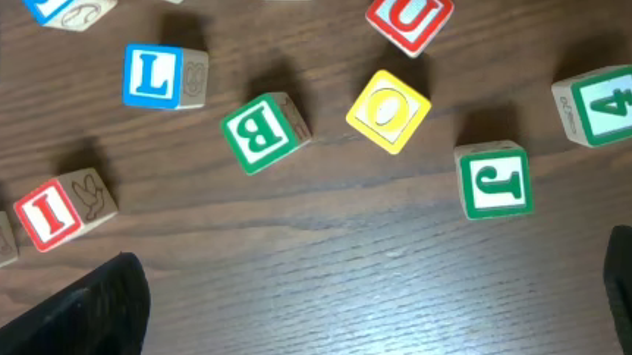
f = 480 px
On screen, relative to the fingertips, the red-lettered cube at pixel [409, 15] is higher.
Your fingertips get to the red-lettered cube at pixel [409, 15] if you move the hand 22 millimetres to the right, 20 millimetres up and 145 millimetres forward.
